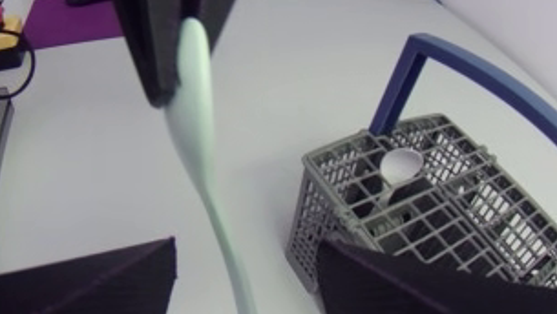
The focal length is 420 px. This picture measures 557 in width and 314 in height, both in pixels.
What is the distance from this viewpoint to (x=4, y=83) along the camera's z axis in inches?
19.57

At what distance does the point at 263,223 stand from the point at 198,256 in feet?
0.232

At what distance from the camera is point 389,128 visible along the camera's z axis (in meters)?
0.303

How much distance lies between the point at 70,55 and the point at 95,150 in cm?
23.1

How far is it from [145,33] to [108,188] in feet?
1.118

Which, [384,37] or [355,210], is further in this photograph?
[384,37]

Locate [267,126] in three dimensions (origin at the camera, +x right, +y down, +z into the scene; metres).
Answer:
(-0.013, -0.036, 0.492)

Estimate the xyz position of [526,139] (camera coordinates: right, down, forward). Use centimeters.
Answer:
(37.3, -2.2, 54.3)

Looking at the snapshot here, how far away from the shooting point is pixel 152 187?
0.402 m

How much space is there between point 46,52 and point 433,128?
56.8 centimetres

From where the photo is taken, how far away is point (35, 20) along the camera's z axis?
2.089 ft

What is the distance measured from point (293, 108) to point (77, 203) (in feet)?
0.931

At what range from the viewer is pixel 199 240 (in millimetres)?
364

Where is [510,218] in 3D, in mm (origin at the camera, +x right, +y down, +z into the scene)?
(166, 45, 262)

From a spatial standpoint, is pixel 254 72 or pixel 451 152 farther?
pixel 254 72

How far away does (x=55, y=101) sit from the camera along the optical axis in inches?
18.95

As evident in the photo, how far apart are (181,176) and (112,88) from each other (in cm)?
18.9

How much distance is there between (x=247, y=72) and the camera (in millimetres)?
574

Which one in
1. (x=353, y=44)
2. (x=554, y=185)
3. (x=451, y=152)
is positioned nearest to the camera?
(x=451, y=152)

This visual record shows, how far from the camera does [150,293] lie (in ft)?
0.328

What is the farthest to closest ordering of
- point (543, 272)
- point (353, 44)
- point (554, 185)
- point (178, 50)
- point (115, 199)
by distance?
point (353, 44) → point (554, 185) → point (115, 199) → point (543, 272) → point (178, 50)

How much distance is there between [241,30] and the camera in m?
0.669
